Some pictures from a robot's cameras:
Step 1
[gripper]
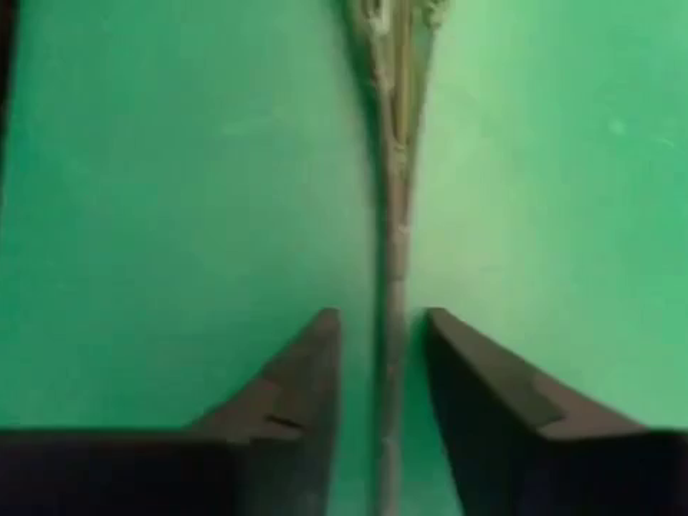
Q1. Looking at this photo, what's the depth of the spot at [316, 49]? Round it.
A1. Around 0.11 meters.

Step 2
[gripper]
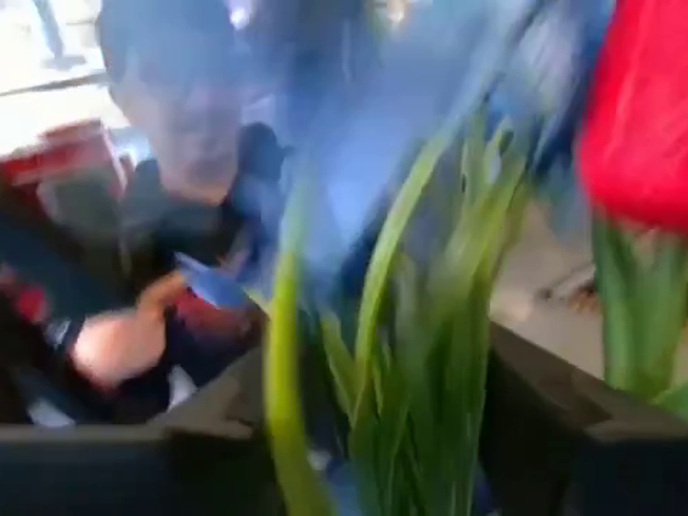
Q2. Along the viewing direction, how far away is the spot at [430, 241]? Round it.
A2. Roughly 0.08 meters from the viewpoint.

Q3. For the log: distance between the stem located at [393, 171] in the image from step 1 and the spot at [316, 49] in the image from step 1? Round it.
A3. Estimated: 0.03 meters.

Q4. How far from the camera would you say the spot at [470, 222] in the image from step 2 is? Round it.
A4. About 0.08 meters.

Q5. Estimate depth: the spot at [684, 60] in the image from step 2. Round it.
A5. The camera is 0.06 meters from the spot at [684, 60] in the image from step 2.

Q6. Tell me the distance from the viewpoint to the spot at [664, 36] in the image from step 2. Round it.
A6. Close to 0.06 meters.

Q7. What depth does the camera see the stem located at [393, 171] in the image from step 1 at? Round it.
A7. 0.10 meters.

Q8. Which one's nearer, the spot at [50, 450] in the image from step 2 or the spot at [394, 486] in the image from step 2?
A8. It looks like the spot at [50, 450] in the image from step 2 is nearer.

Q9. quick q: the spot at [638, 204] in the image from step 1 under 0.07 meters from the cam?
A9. No

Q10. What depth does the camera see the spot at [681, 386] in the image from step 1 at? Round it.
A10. Roughly 0.10 meters.

